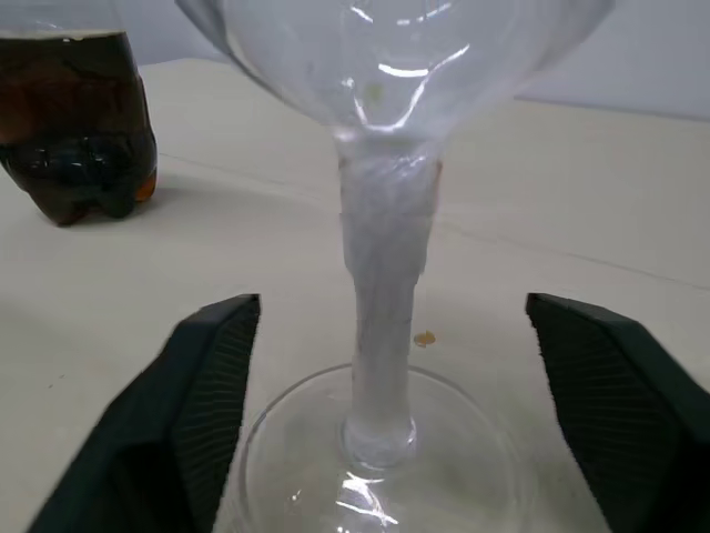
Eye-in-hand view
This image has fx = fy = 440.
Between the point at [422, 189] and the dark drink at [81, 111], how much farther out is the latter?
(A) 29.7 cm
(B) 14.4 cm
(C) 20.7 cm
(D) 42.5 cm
(B)
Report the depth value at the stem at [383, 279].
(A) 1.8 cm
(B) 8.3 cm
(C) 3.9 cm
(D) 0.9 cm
(B)
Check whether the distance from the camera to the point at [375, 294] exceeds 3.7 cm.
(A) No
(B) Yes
(B)
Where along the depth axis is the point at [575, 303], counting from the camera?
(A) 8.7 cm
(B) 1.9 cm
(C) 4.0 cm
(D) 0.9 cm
(A)
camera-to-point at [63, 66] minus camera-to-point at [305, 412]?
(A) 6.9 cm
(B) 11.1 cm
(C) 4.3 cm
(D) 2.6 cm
(A)
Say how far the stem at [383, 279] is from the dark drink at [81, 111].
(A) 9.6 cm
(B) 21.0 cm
(B)
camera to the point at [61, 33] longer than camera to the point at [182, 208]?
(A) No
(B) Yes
(A)
